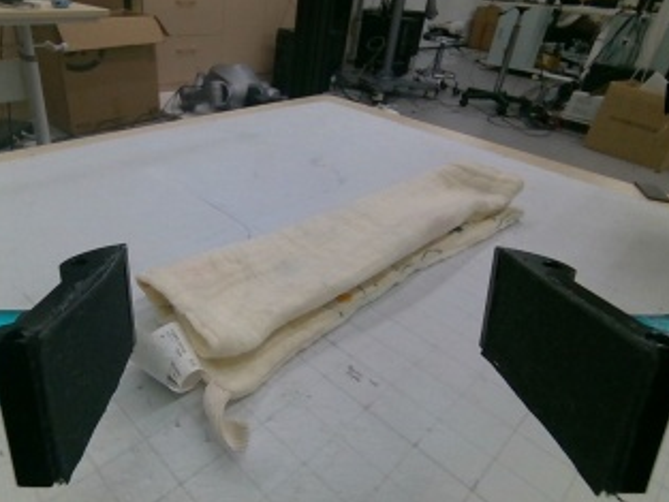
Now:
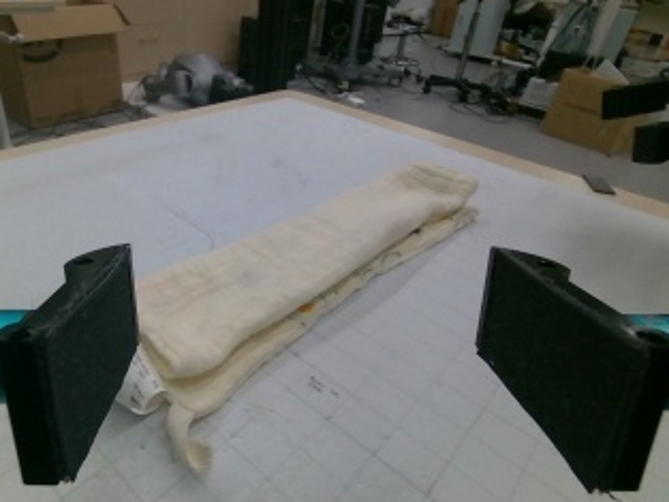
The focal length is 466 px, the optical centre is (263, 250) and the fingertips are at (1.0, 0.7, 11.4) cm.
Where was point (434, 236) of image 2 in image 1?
[476, 235]
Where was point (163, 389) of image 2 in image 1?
[200, 368]
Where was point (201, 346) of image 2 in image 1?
[238, 328]
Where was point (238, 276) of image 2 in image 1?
[275, 264]
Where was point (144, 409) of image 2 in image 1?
[180, 387]
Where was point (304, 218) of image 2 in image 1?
[343, 212]
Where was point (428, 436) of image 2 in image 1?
[472, 431]
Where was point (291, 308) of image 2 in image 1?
[330, 297]
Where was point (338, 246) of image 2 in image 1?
[378, 239]
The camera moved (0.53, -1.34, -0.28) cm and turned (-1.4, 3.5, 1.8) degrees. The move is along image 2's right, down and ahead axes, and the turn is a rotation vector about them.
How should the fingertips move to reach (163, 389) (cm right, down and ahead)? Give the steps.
In image 1: (200, 368)
Lens distortion: small
Without the rotation = (200, 368) rotated by (1.4, -3.5, -1.8) degrees = (175, 359)
Shift in y = 359 - 389 = -30 px
Pixels from centre = 359 - 250 = 109 px
Depth = (focal length * move down - pixels from centre * move ahead) / shift = (466 * (-1.34) - 109 * (-0.28)) / (-30) = (-624.44 - (-30.52)) / (-30) = -593.92 / (-30) = 19.8 cm
Right of the camera = (x - centre x) * depth / focal length = (163 - 263) * 19.8 / 466 = -4.2 cm
Down from the camera = (y - centre y) * depth / focal length = (389 - 250) * 19.8 / 466 = 5.9 cm
From the fingertips = (right, down, depth) - fingertips = (-4.2, 5.9, 19.8) - (1.0, 0.7, 11.4) = (-5.2, 5.2, 8.4) cm
Would the fingertips close on that exact spot? no
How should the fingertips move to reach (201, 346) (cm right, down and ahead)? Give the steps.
In image 1: (238, 328)
Lens distortion: small
Without the rotation = (238, 328) rotated by (1.4, -3.5, -1.8) degrees = (212, 318)
Shift in y = 318 - 346 = -28 px
Pixels from centre = 318 - 250 = 68 px
Depth = (focal length * move down - pixels from centre * move ahead) / shift = (466 * (-1.34) - 68 * (-0.28)) / (-28) = (-624.44 - (-19.04)) / (-28) = -605.4 / (-28) = 21.6 cm
Right of the camera = (x - centre x) * depth / focal length = (201 - 263) * 21.6 / 466 = -2.9 cm
Down from the camera = (y - centre y) * depth / focal length = (346 - 250) * 21.6 / 466 = 4.4 cm
From the fingertips = (right, down, depth) - fingertips = (-2.9, 4.4, 21.6) - (1.0, 0.7, 11.4) = (-3.9, 3.7, 10.2) cm
Would the fingertips close on that exact spot? no
